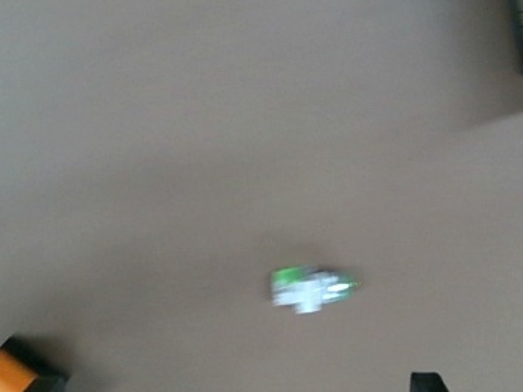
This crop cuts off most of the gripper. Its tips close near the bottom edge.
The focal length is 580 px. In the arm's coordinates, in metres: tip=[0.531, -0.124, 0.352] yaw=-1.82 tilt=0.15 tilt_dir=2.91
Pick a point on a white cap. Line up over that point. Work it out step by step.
White cap: pixel (308, 295)
Going straight down, the gripper lands at: (264, 144)
Error right in the image ~ 0.036 m
Error up in the image ~ -0.128 m
Image right, in the arm's axes = (cos(yaw), sin(yaw)) = (cos(-1.82), sin(-1.82)) = (-0.247, -0.969)
Image up, in the arm's axes = (-sin(yaw), cos(yaw)) = (0.969, -0.247)
Move = error right * image right + error up * image up = 0.036 * (-0.247, -0.969) + (-0.128) * (0.969, -0.247) = (-0.133, -0.003) m
New position = tip + move = (0.531, -0.124) + (-0.133, -0.003) = (0.398, -0.127) m
Distance to move = sqrt((-0.133)**2 + (-0.003)**2) = 0.133 m
Already lined up (within 0.02 m)? 0.133 >= 0.02, so no
